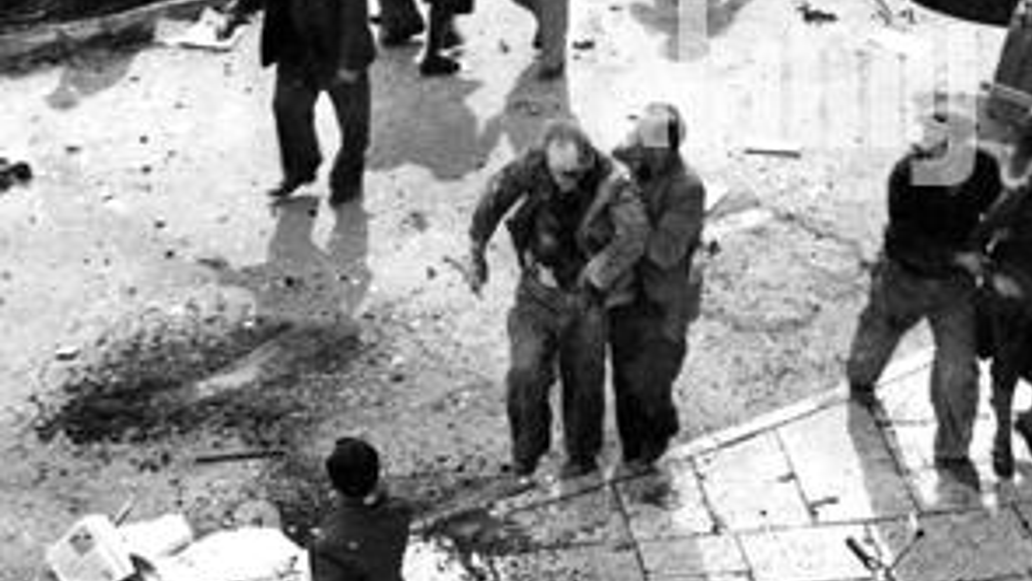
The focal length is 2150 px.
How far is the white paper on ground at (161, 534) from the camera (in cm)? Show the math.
Edge pixels: (125, 546), (193, 529)
Real size: about 26.7 cm
Size in pixels = sqrt((193 - 125)^2 + (546 - 529)^2) = 70 px
Depth = focal length * real size / size in pixels = 2150 * 26.7 / 70 = 820.1 cm
